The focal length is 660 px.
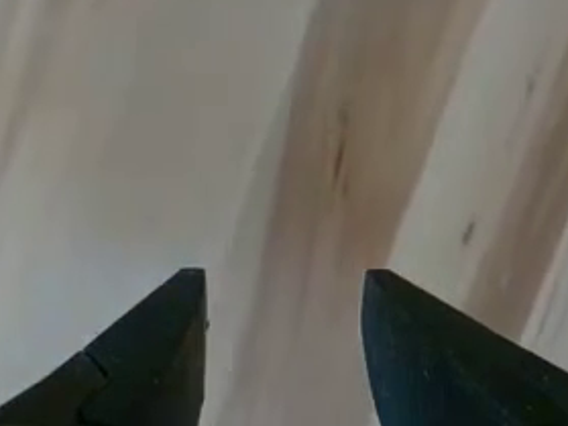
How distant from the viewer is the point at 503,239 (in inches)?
7.63

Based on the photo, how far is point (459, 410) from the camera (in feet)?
0.244

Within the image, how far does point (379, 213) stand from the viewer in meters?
0.190

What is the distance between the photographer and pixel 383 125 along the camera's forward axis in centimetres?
18.6

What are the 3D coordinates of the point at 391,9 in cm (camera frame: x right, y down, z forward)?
(2.9, -5.6, 18.1)

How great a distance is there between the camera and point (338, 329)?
19.4 cm

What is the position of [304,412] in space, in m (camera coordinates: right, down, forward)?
(0.006, 0.058, 0.197)

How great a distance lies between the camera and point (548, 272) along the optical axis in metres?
0.196

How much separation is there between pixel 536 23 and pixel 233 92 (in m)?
0.086

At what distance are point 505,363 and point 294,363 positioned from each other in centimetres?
12.4

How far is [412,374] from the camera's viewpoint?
0.086 m

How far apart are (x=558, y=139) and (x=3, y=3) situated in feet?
0.522

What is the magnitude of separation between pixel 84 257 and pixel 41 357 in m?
0.033

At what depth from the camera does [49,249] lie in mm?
184

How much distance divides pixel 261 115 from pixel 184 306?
0.104 m

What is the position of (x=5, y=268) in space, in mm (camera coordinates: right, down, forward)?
(-80, 16, 184)

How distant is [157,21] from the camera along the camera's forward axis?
0.177m

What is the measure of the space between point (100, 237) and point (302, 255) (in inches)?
2.27
